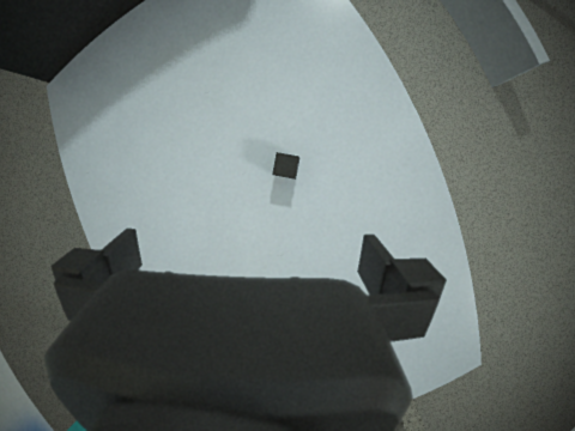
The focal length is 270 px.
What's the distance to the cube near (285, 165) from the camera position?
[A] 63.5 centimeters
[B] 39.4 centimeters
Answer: B
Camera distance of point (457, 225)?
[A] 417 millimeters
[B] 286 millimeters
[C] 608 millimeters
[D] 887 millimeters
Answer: A
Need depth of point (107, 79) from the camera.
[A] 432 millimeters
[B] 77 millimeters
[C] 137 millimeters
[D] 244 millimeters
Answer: A
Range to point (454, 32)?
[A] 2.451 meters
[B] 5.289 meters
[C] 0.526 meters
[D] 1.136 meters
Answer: D
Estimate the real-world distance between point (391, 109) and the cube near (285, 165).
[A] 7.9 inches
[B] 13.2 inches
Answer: A
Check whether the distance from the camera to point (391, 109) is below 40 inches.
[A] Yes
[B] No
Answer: A
